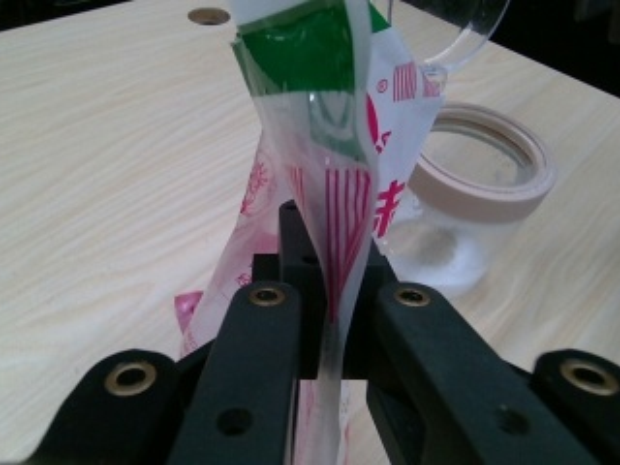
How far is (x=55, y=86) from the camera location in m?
0.359

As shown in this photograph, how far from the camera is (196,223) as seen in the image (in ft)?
0.913

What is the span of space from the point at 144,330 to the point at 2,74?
11.97 inches

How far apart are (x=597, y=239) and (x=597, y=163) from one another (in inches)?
4.05

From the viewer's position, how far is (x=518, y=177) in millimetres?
221

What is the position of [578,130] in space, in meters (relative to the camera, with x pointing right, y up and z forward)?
(0.259, 0.099, 0.419)

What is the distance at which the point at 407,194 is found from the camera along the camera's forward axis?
0.710 ft

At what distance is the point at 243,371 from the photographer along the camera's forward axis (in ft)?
0.189

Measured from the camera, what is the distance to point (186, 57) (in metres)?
0.419

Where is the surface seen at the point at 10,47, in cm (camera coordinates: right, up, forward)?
(-29.4, 18.2, 39.0)

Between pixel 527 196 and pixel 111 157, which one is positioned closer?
pixel 527 196

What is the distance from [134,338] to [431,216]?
0.168 m

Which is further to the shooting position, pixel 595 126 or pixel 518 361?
pixel 595 126

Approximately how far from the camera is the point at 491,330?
0.257 meters

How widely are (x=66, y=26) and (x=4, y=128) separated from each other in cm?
18.4

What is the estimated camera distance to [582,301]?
28.1 cm

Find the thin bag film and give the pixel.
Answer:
(341,146)

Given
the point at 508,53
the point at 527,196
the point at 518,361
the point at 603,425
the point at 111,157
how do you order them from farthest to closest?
the point at 508,53 → the point at 111,157 → the point at 518,361 → the point at 527,196 → the point at 603,425
